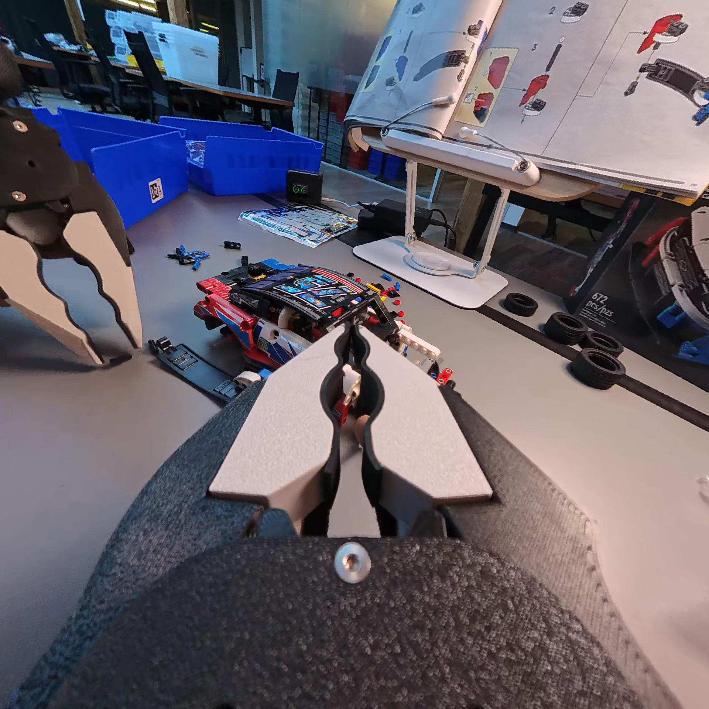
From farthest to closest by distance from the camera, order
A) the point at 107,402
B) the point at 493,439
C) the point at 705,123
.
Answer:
the point at 705,123 > the point at 107,402 > the point at 493,439

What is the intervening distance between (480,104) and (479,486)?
42.7cm

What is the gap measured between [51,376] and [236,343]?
132mm

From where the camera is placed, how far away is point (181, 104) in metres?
3.013

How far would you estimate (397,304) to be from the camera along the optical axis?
0.379 meters

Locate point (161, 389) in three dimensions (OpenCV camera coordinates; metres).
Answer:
(-0.149, 0.027, 0.230)

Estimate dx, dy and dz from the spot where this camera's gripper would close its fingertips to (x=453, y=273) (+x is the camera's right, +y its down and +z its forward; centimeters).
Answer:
(15.6, -11.4, 31.7)

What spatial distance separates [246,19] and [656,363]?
7529 millimetres

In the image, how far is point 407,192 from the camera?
0.461 m

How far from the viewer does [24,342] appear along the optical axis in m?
0.244

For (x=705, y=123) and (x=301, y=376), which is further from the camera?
(x=705, y=123)

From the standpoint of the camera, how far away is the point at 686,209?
1.025 feet

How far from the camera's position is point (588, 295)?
1.332ft

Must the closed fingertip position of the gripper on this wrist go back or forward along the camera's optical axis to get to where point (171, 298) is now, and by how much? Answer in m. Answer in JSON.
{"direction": "forward", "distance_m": 0.167}

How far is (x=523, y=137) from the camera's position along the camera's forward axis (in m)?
0.316

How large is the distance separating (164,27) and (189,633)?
5060mm

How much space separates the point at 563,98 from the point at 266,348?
0.377 m

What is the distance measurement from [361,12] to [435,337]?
5.458 meters

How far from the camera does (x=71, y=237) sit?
205 mm

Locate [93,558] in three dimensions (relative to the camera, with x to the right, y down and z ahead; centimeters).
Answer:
(-12.9, 10.1, 14.7)

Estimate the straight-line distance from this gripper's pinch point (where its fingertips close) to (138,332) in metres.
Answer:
0.194

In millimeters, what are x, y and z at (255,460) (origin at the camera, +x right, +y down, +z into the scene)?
(-24, 25, 71)

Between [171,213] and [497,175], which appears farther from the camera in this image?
[171,213]

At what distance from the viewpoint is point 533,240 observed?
322.6 centimetres

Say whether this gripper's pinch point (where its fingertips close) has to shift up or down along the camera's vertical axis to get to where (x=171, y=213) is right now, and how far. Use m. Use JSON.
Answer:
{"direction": "up", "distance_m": 0.224}

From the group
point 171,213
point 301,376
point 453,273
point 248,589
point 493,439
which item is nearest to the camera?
point 248,589
